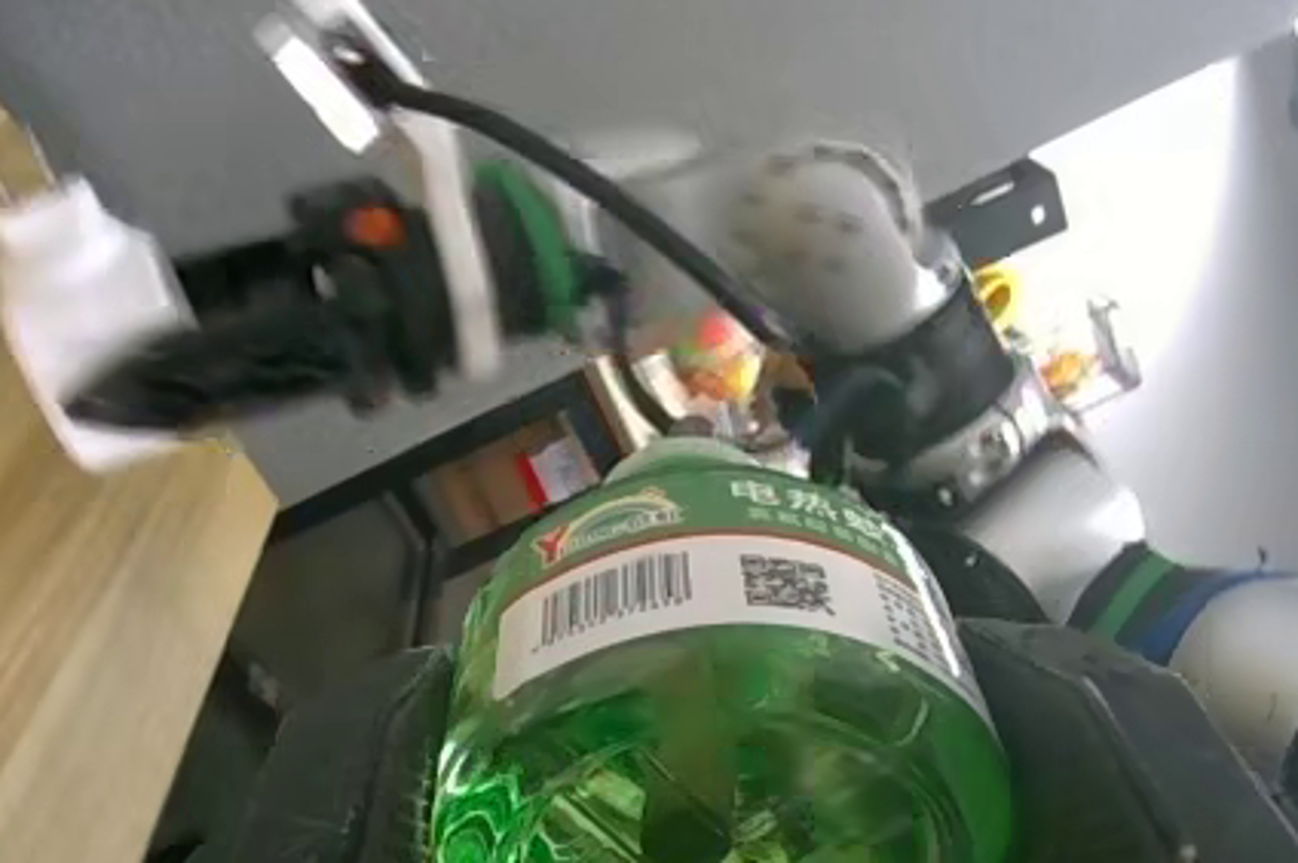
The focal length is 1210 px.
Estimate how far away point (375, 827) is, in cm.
7.6
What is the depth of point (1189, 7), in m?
0.784
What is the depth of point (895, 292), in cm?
35.8
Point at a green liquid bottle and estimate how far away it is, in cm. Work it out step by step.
Position in the image: (711, 766)
Edge pixels: (448, 704), (1009, 803)
Apparent size = sqrt((1009 - 448)^2 + (803 - 704)^2) = 570 px
True size ≈ 4.2 cm
Distance = focal length * true size / apparent size = 1210 * 4.2 / 570 = 8.9 cm
